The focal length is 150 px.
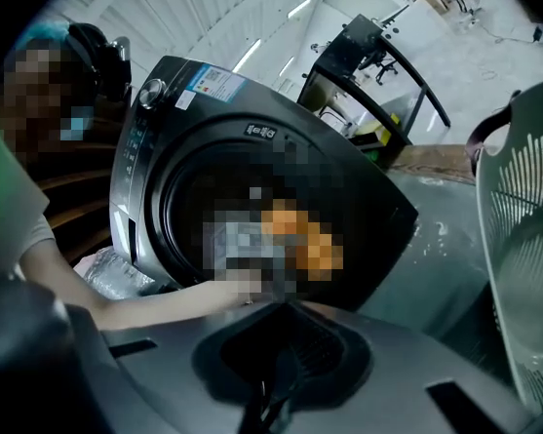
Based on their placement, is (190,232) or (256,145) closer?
(256,145)

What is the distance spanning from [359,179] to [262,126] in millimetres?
230

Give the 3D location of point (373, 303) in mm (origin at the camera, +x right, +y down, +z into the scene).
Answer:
(332, 285, 364)

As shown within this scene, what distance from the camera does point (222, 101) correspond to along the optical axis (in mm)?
233

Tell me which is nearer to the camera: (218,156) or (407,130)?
(218,156)

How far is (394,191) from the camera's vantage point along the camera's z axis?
0.980 ft

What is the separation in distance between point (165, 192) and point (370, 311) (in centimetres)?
67.5

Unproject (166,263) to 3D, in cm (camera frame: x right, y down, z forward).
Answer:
(-28.5, 11.9, 34.5)

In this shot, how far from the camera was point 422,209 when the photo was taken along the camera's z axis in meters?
0.340

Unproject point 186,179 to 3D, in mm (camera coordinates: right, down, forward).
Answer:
(-183, -81, 297)

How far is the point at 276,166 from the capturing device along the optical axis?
28.7 cm

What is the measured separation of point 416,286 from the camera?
0.875 ft

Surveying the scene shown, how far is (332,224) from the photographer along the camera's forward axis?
318 millimetres

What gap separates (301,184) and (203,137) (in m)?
0.218

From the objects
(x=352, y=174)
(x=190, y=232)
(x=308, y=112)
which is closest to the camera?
(x=308, y=112)

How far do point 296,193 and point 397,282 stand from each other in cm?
41.4

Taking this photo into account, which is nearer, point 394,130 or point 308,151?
point 308,151

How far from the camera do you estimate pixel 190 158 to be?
11.00 inches

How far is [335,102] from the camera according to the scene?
84.4cm

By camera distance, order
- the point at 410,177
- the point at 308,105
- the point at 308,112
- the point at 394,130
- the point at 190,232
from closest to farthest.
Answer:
the point at 308,112, the point at 190,232, the point at 410,177, the point at 394,130, the point at 308,105

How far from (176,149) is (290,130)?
22.8 centimetres

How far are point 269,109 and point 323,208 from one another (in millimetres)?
226

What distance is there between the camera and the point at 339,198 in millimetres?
300
